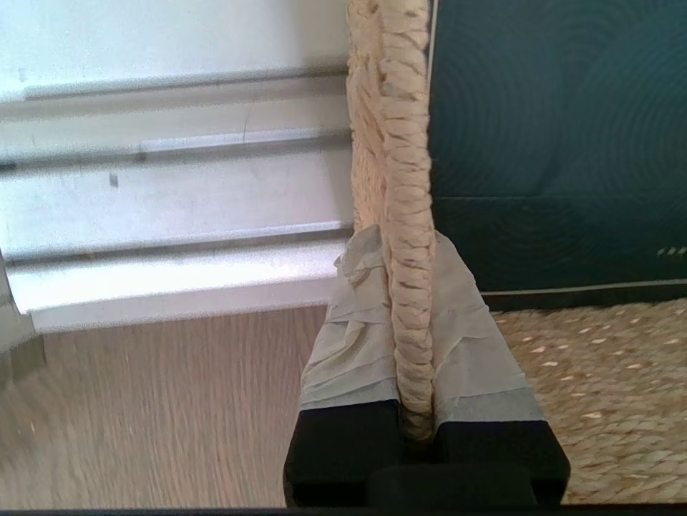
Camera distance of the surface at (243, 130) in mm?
185 millimetres, roughly.

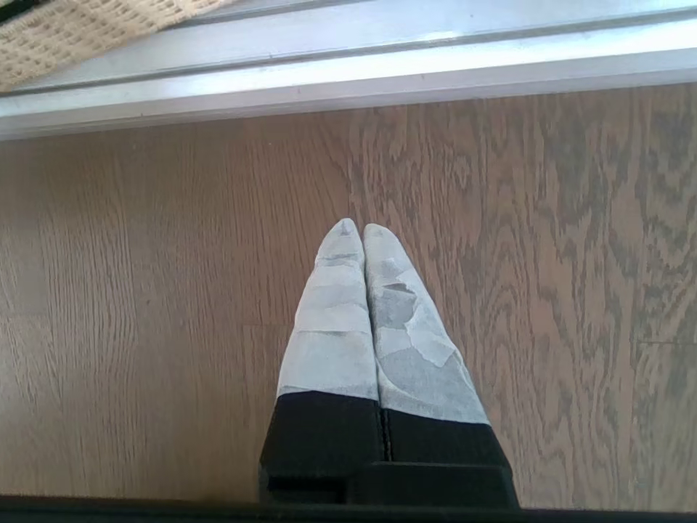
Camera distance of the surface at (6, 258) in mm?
576 millimetres, roughly.

